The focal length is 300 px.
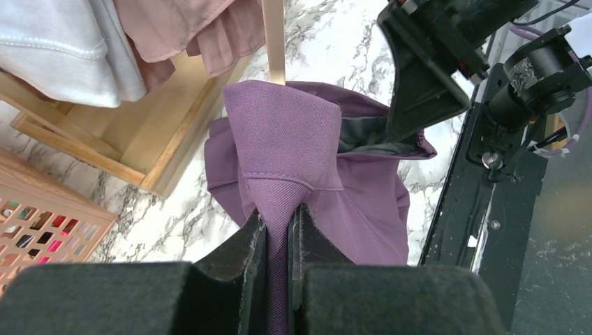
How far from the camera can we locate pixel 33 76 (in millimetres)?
258

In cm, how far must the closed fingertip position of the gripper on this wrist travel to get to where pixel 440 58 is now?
17.7

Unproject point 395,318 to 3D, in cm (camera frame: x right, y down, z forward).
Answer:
(1.0, 1.5, 3.0)

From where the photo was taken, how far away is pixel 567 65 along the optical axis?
344 millimetres

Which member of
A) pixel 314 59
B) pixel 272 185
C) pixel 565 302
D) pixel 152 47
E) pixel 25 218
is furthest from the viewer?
pixel 314 59

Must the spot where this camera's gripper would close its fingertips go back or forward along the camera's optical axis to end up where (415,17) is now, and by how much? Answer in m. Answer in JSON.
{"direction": "forward", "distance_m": 0.072}

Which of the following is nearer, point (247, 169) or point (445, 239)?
point (247, 169)

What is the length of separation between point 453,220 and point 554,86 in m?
0.204

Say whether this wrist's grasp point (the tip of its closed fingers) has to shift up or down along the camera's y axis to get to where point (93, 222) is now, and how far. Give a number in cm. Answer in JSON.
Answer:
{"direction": "down", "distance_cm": 4.9}

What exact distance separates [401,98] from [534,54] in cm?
24.1

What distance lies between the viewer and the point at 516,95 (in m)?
0.416

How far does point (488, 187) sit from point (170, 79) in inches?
20.86

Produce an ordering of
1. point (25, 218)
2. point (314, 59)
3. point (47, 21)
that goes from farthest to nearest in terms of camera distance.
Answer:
point (314, 59)
point (25, 218)
point (47, 21)

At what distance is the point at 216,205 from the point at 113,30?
25.5 cm

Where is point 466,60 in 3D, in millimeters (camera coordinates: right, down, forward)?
(127, -84, 226)

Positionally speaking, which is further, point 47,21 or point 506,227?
point 506,227

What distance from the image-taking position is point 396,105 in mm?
265

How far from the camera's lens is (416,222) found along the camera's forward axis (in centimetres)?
42.7

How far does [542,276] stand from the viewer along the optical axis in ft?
1.315

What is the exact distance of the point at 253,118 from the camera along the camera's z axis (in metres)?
0.117

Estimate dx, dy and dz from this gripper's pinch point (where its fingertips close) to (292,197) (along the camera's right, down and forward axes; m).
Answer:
(0.005, -0.009, -0.033)

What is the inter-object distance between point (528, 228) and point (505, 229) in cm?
3.4

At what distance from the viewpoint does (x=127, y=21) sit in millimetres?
242

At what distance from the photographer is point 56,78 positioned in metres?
0.260

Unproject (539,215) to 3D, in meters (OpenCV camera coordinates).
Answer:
(0.347, 0.064, 0.430)

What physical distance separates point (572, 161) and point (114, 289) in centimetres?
61.3

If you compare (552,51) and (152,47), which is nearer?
(152,47)
